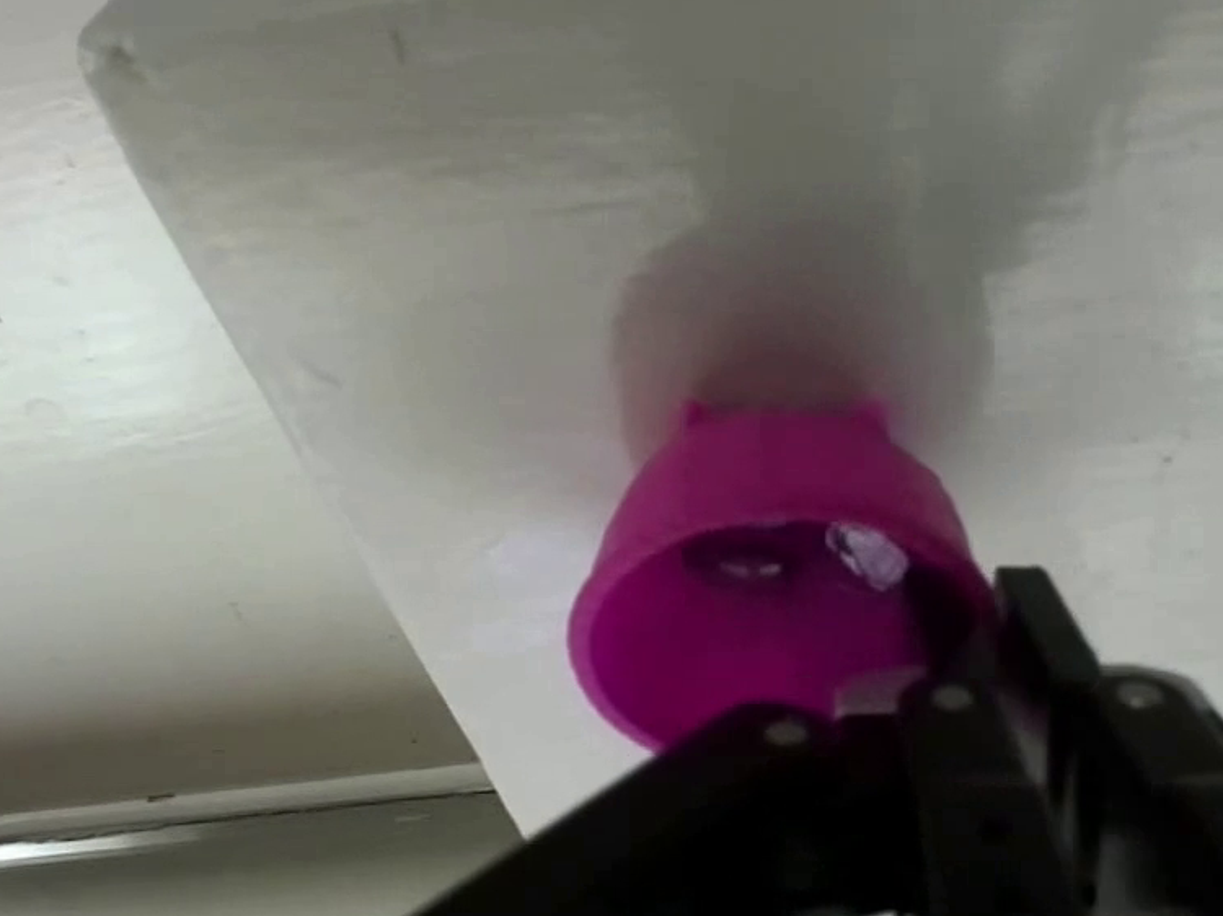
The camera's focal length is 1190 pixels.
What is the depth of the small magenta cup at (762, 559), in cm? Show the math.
True span ≈ 5.2 cm
Edge pixels: (575, 601), (956, 516)
Span in the image = √((956 − 575)² + (601 − 516)²) = 390 px
Distance = focal length × true span / span in the image = 1190 × 5.2 / 390 = 15.9 cm
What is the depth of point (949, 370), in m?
0.17
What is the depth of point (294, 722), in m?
0.58
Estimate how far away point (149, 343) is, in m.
0.42
